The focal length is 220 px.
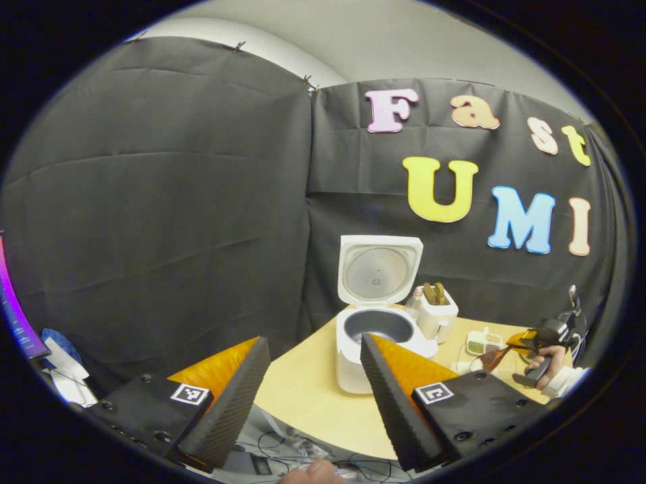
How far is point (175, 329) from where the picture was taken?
62.6cm

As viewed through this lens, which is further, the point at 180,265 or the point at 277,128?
the point at 277,128

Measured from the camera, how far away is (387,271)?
67.8 cm

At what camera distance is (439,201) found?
917mm

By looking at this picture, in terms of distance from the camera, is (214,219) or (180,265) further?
(214,219)

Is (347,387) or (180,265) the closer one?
(347,387)

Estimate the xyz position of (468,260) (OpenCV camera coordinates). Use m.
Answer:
(0.714, 0.099, 0.878)

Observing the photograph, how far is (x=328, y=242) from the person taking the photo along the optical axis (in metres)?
1.259

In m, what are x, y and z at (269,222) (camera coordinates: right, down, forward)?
(-0.263, -0.112, 1.030)

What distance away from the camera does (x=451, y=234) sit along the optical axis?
0.908 m

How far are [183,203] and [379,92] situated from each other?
1.244m

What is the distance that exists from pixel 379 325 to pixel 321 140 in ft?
3.911

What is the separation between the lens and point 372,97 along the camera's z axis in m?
0.984

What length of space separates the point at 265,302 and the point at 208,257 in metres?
0.450

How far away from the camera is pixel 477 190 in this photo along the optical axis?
0.807m

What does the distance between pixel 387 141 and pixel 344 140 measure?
0.256 m

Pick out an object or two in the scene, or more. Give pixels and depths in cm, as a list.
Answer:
- white rice cooker [350,362]: 43.6 cm

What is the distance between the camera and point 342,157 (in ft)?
3.761
